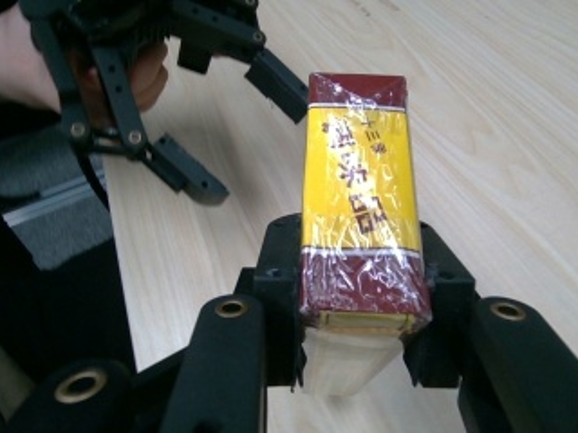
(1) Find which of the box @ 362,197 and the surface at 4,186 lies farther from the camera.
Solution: The surface at 4,186
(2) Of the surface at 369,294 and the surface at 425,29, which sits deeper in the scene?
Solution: The surface at 425,29
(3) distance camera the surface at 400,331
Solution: 0.074 m
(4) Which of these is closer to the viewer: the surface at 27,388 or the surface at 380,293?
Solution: The surface at 380,293
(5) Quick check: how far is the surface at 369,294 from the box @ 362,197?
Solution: 0.020 m
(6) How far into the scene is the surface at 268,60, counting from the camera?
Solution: 0.211 m
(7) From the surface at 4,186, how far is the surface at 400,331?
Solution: 1.484 m
